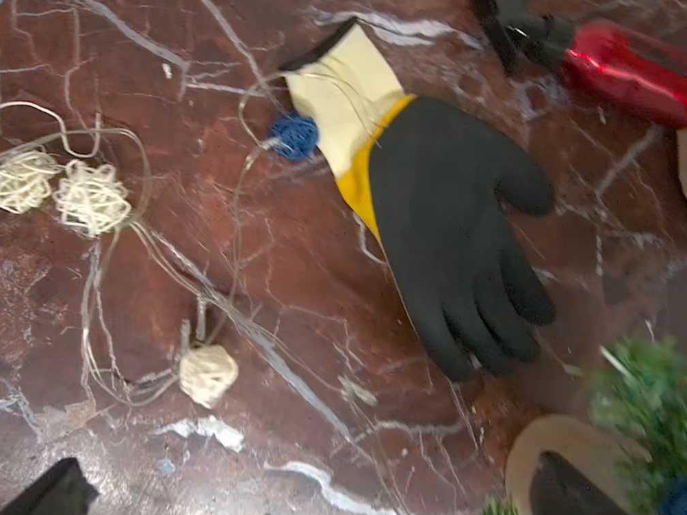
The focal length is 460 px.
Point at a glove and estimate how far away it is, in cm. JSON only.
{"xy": [421, 165], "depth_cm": 29.2}
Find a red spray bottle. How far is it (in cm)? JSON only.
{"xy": [608, 60], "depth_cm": 31.3}
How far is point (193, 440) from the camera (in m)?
0.287
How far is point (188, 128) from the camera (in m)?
0.290
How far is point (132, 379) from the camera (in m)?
0.280
